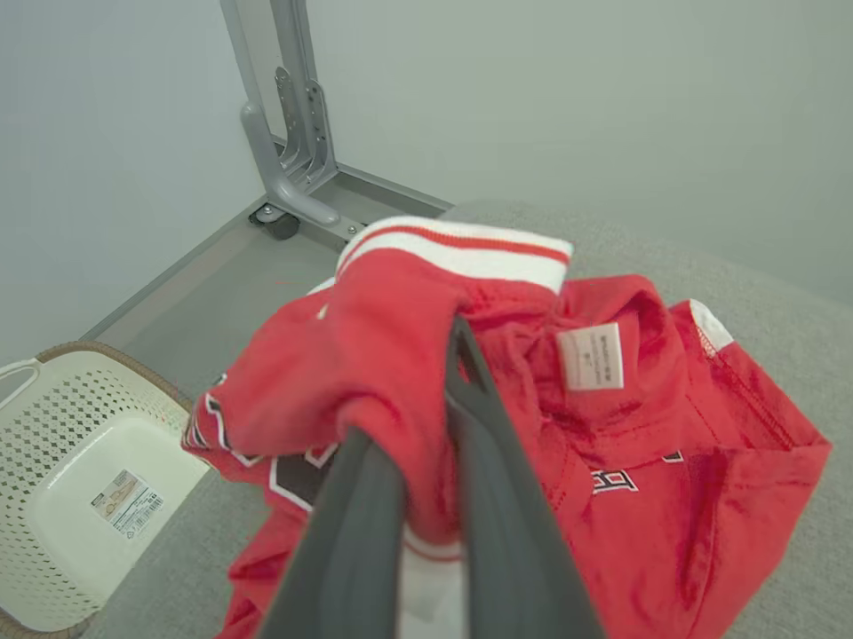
From this photo, how wide is the small white tag? Reply in plain English.
Measured across, the small white tag comes to 0.025 m.

I want to know how far the small white tag is from the camera. Reply in plain English.
The estimated depth of the small white tag from the camera is 0.194 m.

How far is the red jersey away from the small white tag? Reply in plain English.
The segment joining the red jersey and the small white tag has a length of 0.063 m.

